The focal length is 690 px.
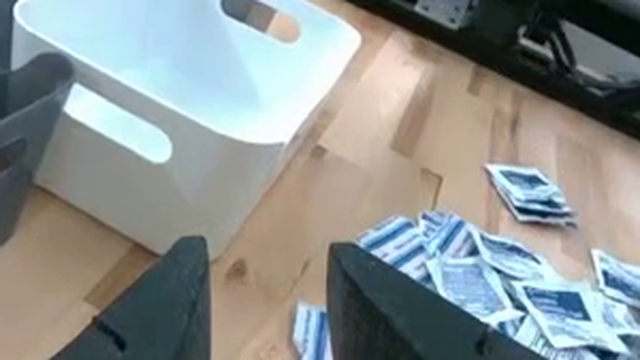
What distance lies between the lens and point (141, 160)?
302mm

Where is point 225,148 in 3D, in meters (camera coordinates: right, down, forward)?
(-0.041, -0.014, 0.288)

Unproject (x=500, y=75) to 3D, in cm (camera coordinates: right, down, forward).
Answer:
(18.7, -11.2, 76.7)

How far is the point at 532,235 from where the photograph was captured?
0.528 metres

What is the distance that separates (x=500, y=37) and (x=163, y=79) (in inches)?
17.65

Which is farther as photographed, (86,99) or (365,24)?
(365,24)

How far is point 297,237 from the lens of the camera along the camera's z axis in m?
0.403

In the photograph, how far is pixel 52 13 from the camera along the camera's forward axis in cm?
31.7

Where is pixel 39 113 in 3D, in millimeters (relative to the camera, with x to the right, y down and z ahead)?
(-116, -27, 272)

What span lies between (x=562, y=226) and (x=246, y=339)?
1.034ft

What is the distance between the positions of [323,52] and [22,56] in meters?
0.201

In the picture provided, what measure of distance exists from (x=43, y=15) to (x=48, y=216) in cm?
9.8

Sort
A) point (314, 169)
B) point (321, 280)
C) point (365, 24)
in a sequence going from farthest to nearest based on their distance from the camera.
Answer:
point (365, 24) → point (314, 169) → point (321, 280)

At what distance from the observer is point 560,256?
0.519m

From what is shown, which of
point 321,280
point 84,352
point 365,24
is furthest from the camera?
point 365,24

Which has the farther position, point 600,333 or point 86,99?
point 600,333

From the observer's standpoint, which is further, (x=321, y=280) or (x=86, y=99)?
(x=321, y=280)

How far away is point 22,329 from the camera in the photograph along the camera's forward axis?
27.7 centimetres

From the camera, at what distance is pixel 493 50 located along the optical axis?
30.38 inches

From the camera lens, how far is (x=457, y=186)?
53.5 centimetres

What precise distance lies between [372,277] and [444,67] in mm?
646

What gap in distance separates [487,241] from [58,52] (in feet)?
0.939

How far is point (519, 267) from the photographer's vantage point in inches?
17.37
